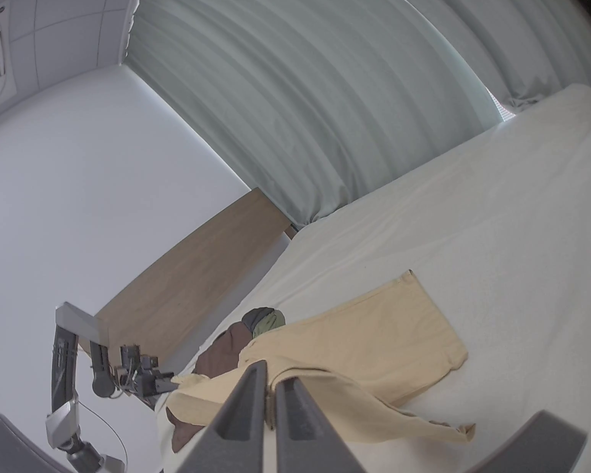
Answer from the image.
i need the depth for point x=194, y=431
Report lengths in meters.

0.312

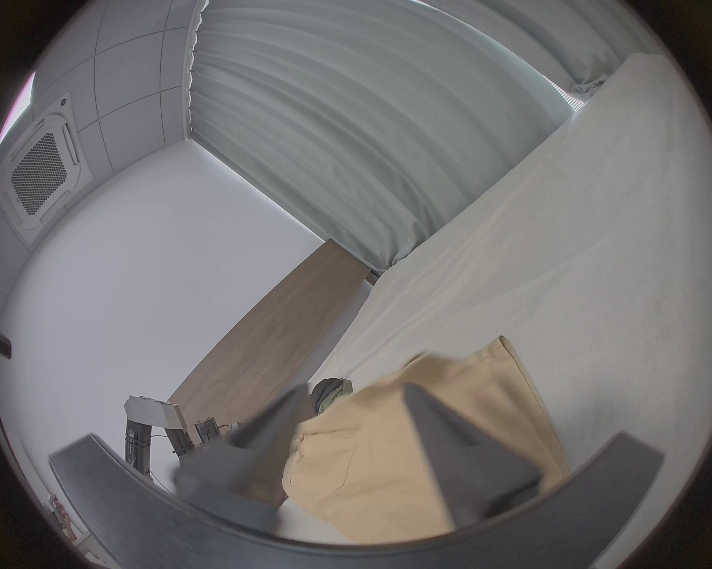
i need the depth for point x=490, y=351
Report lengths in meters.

0.208

